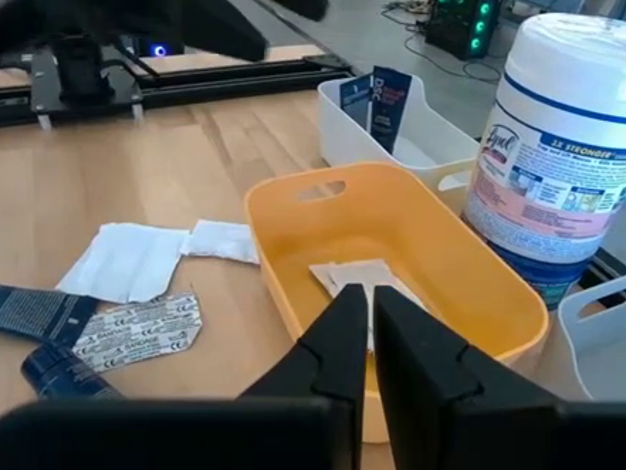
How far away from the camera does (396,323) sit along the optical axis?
0.085 metres

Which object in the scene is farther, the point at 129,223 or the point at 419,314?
the point at 129,223

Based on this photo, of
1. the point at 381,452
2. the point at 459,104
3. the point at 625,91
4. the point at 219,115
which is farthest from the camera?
the point at 459,104

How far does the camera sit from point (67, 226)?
428 millimetres

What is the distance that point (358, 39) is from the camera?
3504 millimetres

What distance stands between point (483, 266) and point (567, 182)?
0.251 ft

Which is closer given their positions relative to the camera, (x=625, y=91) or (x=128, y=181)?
(x=625, y=91)

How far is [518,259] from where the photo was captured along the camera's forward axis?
0.328 m

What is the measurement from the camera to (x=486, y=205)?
0.331m

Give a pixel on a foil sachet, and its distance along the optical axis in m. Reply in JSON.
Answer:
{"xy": [135, 331], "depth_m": 0.340}

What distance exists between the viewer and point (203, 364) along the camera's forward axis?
325 millimetres

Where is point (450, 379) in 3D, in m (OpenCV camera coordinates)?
(0.019, 0.020, 0.064)

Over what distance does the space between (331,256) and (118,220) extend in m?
0.203

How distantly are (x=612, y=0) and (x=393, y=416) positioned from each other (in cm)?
384.9

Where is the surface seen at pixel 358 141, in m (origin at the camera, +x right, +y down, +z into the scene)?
(0.044, -0.090, 0.442)

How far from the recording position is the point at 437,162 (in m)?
0.531

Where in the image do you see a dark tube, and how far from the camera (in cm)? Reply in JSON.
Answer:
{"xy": [388, 94], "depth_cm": 49.7}

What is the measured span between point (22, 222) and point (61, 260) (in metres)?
0.074

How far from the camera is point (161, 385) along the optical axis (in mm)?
311
